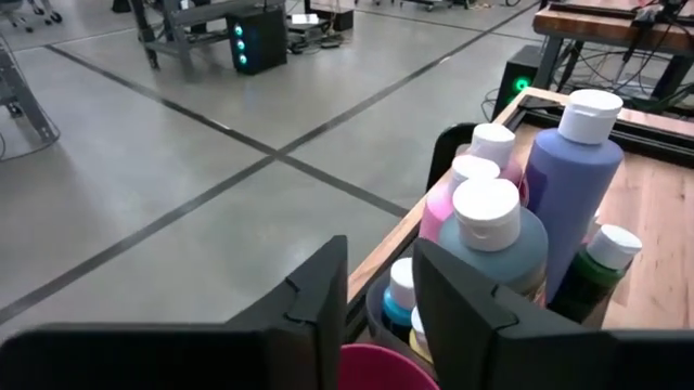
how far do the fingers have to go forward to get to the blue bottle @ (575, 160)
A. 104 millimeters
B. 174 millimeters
A
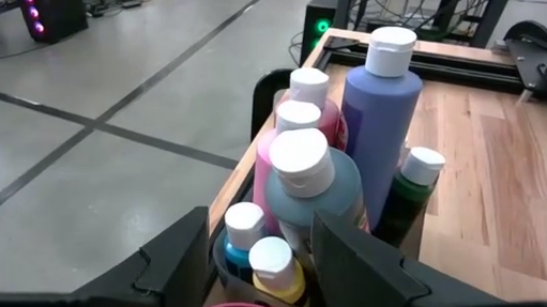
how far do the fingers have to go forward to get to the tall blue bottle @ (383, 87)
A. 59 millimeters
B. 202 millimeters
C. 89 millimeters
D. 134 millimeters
D
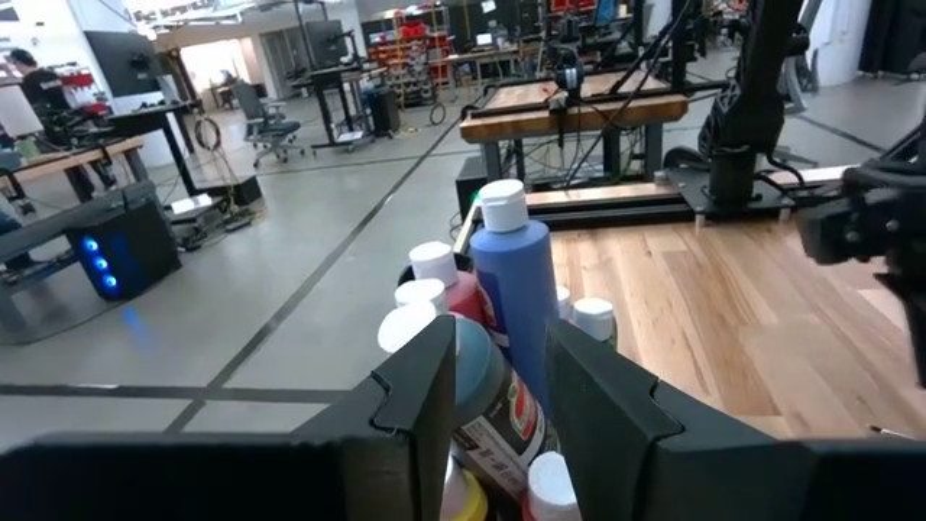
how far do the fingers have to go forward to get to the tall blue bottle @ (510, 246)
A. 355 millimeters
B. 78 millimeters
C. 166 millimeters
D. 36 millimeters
C
